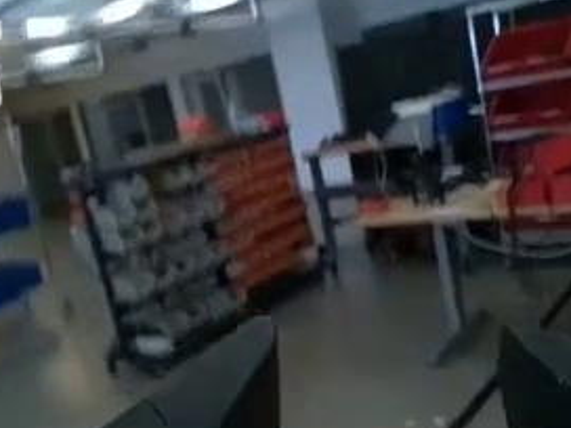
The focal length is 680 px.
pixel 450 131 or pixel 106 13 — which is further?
pixel 106 13

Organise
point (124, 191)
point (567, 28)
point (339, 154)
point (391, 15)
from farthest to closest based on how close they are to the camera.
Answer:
point (391, 15) → point (339, 154) → point (567, 28) → point (124, 191)

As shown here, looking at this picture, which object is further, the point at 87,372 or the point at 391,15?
the point at 391,15

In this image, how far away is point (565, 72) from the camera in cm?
446.5

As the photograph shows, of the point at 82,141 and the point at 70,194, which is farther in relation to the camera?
the point at 82,141

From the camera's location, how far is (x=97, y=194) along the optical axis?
13.673 ft

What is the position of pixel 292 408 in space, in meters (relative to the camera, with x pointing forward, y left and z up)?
(3.386, -0.041, -0.975)

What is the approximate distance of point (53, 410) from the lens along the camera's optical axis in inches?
155.43

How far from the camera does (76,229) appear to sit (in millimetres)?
4294

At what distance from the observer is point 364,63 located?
17.808 feet

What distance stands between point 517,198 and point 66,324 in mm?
3858

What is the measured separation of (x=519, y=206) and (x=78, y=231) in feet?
8.622

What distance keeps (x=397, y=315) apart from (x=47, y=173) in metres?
3.163

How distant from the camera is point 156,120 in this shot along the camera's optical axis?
18.650 ft

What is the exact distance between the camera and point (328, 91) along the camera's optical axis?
18.803 ft

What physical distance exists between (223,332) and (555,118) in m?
2.693

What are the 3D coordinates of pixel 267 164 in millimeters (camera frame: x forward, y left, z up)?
(5267, 126, 375)

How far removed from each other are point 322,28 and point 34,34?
7.422 ft

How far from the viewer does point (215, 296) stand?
4733 mm

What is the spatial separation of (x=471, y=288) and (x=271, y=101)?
2.359 metres

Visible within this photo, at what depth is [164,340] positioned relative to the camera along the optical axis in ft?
14.297

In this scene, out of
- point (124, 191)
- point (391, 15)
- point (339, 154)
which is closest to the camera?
point (124, 191)

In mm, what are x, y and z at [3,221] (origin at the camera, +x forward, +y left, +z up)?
(5461, 2178, -62)
